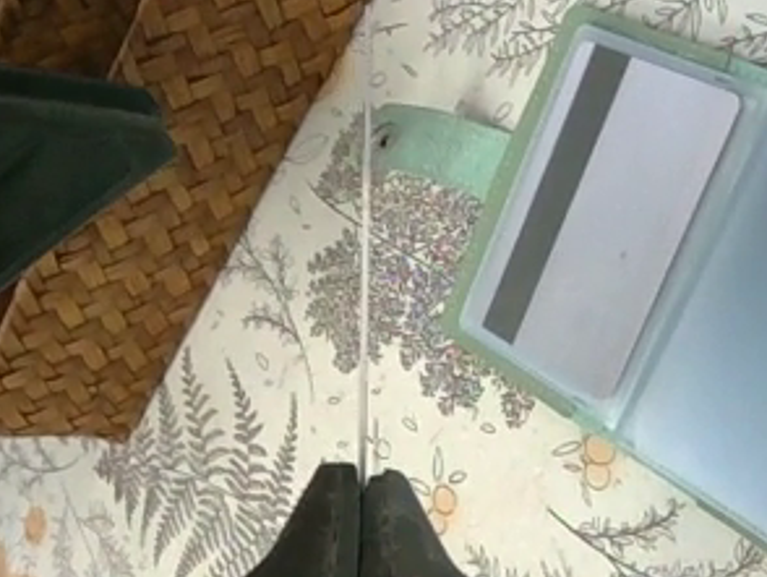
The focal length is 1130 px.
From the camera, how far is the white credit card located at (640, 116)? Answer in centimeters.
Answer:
~29.6 centimeters
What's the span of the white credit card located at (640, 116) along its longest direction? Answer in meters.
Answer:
~0.091 meters
